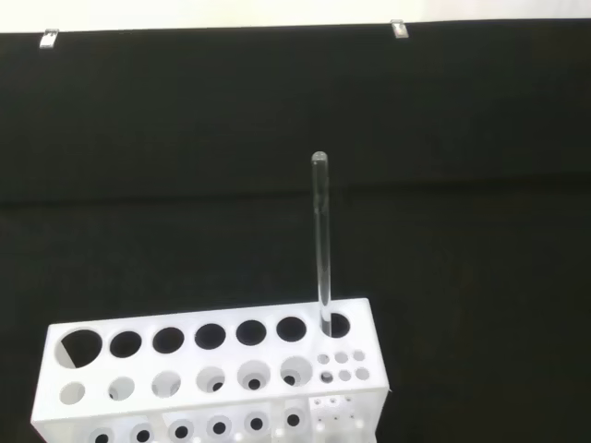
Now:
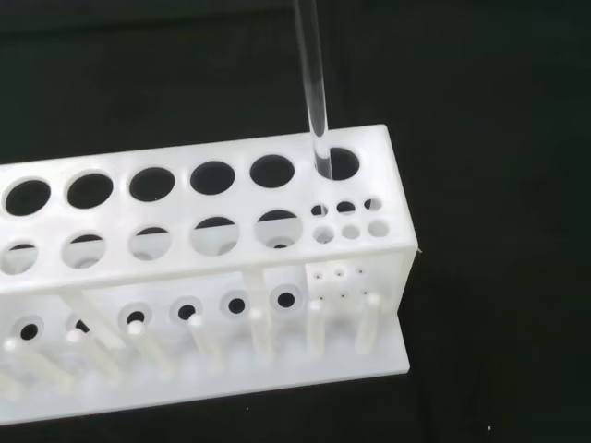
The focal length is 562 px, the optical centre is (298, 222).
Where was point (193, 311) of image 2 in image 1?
[224, 427]
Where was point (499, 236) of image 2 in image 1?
[449, 374]
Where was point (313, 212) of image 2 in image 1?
[319, 360]
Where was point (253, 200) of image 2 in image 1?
[278, 350]
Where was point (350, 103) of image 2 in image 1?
[341, 265]
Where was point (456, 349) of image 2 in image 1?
out of view
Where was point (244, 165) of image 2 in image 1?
[272, 324]
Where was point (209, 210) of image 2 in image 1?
[249, 357]
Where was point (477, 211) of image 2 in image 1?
[434, 354]
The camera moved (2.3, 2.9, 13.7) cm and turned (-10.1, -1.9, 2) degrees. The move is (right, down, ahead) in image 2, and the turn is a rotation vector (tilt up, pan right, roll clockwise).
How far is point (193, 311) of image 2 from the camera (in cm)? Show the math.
Same point in image 1: (224, 427)
Lens distortion: small
Corrected for the turn = (224, 427) rotated by (10.1, 1.9, -2) degrees = (251, 322)
Shift in x = 251 - 193 = 58 px
Pixels from centre = 251 - 298 = -47 px
Depth = (focal length · move right - pixels from centre · move ahead) / shift = (562 · 2.3 - (-47) · 13.7) / 58 = (1292.6 - (-643.9)) / 58 = 1936.5 / 58 = 33.4 cm
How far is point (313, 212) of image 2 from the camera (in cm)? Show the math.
Same point in image 1: (319, 360)
Lens distortion: small
Corrected for the turn = (319, 360) rotated by (10.1, 1.9, -2) degrees = (340, 257)
Shift in y = 257 - 212 = 45 px
Pixels from centre = 257 - 222 = 35 px
Depth = (focal length · move down - pixels from centre · move ahead) / shift = (562 · 2.9 - 35 · 13.7) / 45 = (1629.8 - 479.5) / 45 = 1150.3 / 45 = 25.6 cm
